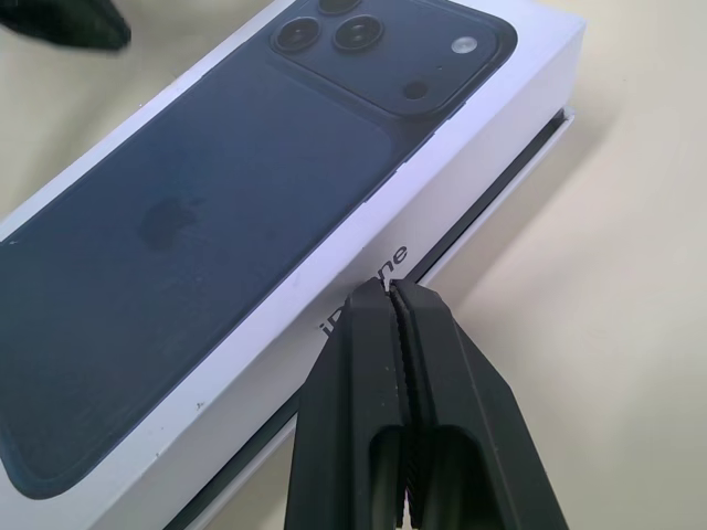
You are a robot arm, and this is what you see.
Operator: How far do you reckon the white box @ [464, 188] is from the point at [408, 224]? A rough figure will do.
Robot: The straight-line distance between the white box @ [464, 188] and the point at [408, 224] is 2 cm.
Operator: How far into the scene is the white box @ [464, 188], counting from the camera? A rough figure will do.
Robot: In camera coordinates, the white box @ [464, 188] has a depth of 10 cm.
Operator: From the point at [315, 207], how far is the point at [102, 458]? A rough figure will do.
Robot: From the point at [315, 207] to the point at [102, 458] it is 6 cm.
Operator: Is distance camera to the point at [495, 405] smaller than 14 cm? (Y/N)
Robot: Y
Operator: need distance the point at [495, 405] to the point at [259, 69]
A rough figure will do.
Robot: The point at [495, 405] and the point at [259, 69] sit about 11 cm from each other.
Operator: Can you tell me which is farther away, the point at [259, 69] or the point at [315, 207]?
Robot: Checking the point at [259, 69] against the point at [315, 207], the farther from the camera turns out to be the point at [259, 69].
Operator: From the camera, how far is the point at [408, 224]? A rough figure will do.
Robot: The depth of the point at [408, 224] is 10 cm.
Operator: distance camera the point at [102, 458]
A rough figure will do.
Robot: The depth at the point at [102, 458] is 8 cm.
